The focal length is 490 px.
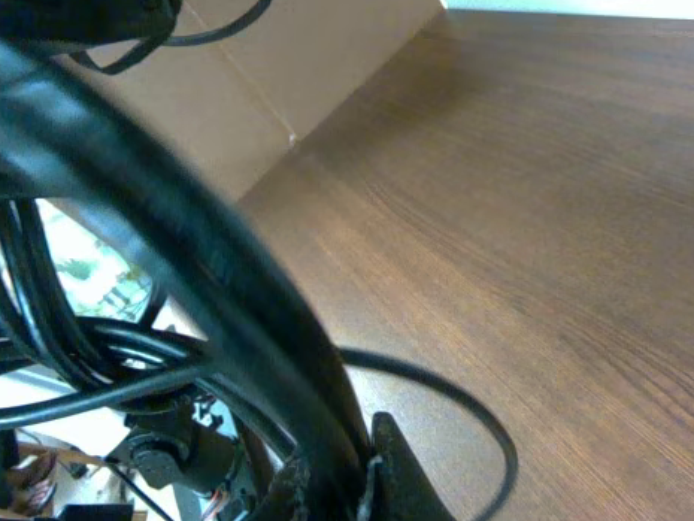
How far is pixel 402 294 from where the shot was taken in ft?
1.912

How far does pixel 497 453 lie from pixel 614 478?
0.090 m

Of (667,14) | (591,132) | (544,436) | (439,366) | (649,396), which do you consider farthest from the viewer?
(667,14)

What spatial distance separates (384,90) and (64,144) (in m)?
0.934

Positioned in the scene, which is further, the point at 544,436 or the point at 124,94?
the point at 124,94

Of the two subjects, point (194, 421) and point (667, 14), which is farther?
point (667, 14)

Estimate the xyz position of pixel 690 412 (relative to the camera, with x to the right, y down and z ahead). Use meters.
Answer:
(0.252, 0.112, 0.345)

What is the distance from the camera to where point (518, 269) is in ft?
1.669

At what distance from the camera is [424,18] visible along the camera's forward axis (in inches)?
39.31

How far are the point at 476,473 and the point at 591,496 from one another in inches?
3.58

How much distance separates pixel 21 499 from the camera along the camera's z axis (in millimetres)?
1671

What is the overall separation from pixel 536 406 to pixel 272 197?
2.120ft

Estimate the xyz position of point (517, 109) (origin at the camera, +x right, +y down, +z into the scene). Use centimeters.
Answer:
(23.8, -21.1, 66.8)

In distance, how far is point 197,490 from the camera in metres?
0.504

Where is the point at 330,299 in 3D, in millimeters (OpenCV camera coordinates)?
(-21, 52, 652)

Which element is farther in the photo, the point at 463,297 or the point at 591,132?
the point at 591,132

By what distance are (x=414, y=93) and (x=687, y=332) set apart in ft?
2.030

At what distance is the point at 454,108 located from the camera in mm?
762

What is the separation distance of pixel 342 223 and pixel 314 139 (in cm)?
30.2

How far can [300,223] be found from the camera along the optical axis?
2.662 feet

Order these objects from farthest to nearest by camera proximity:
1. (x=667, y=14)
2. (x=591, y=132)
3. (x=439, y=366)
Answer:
1. (x=667, y=14)
2. (x=591, y=132)
3. (x=439, y=366)

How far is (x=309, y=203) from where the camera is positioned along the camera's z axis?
833 mm

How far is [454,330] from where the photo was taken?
0.508m
